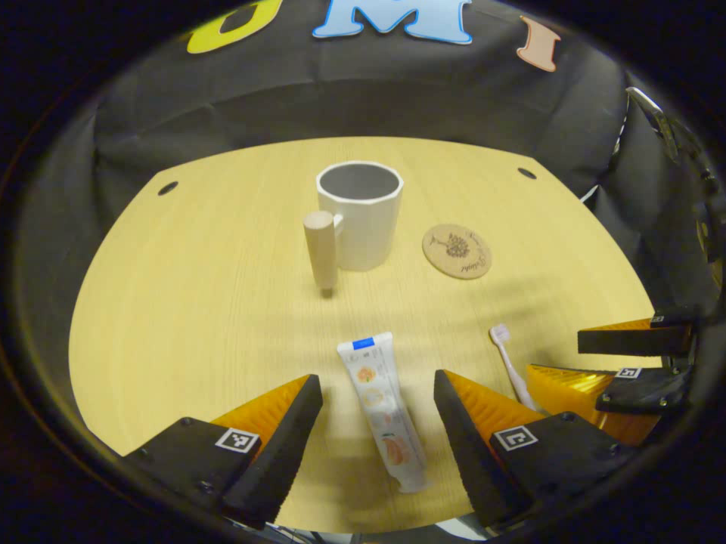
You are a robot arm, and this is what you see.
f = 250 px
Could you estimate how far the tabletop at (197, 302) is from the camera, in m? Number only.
0.222
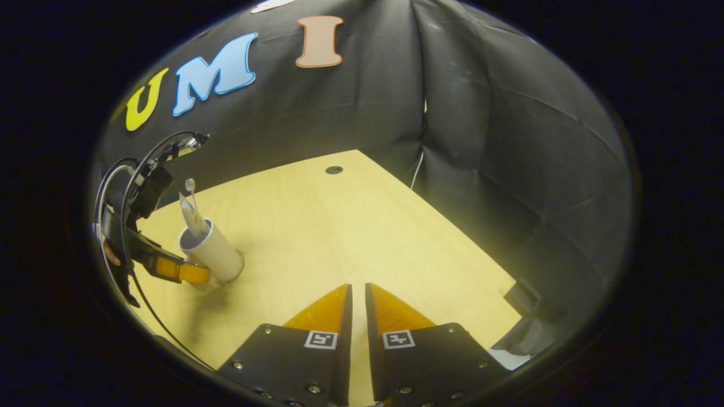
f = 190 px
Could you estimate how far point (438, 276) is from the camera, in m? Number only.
0.248
